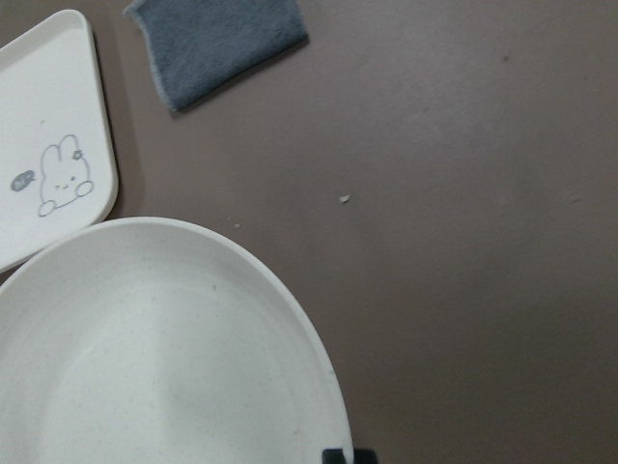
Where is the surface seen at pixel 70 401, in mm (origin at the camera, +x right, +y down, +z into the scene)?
(-111, 79, 206)

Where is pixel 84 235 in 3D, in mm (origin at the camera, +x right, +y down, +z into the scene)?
(-100, 2, 198)

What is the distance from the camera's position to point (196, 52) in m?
0.339

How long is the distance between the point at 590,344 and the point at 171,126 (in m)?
0.306

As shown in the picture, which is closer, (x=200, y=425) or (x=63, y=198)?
(x=200, y=425)

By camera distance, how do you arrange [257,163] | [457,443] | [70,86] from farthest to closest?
[70,86], [257,163], [457,443]

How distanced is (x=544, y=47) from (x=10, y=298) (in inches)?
12.17

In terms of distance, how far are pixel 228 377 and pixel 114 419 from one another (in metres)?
0.058

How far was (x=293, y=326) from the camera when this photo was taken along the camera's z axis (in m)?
0.177

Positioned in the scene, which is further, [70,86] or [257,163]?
[70,86]

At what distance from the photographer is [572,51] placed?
253 mm

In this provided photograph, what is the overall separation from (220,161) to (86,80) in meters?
0.165

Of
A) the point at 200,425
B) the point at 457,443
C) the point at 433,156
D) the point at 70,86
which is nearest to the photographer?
the point at 200,425

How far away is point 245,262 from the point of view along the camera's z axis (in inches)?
7.32

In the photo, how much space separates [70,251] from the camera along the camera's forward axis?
201 millimetres

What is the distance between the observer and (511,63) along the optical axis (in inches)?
10.36

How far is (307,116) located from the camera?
30.3cm

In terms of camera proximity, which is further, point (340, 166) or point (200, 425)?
point (340, 166)

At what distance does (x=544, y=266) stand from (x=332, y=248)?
11.7 centimetres

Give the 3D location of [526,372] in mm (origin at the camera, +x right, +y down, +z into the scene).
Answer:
(109, 72, 225)

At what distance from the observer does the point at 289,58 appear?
1.046ft

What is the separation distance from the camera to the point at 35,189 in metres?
0.377

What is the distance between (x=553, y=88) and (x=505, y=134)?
0.037 m
